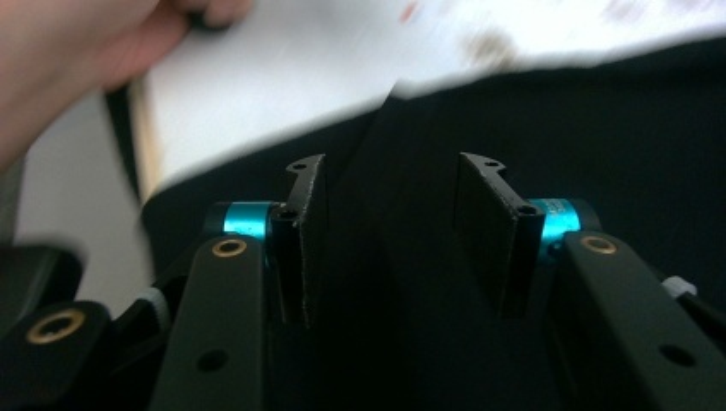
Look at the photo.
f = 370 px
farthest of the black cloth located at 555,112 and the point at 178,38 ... the point at 178,38
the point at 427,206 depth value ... 16.5 cm
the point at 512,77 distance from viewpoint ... 18.4 cm
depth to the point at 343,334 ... 14.0 cm
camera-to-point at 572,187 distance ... 15.2 cm
